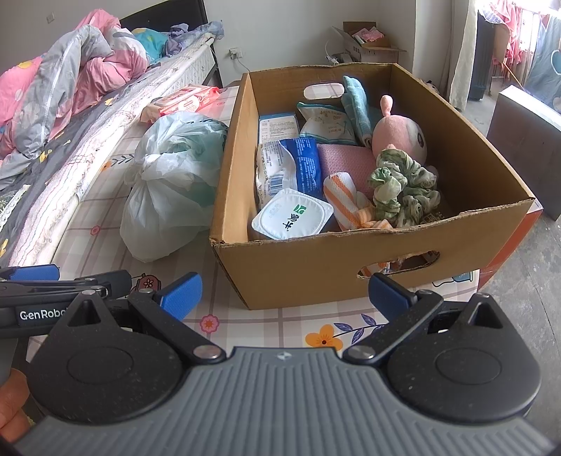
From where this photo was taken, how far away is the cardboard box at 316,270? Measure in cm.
20.4 centimetres
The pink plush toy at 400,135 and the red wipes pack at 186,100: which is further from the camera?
The red wipes pack
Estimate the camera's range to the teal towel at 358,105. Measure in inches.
14.6 inches
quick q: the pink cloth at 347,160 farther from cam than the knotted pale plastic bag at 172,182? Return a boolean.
True
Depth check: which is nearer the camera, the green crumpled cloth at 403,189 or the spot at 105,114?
The green crumpled cloth at 403,189
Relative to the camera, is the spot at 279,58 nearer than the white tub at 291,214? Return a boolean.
False
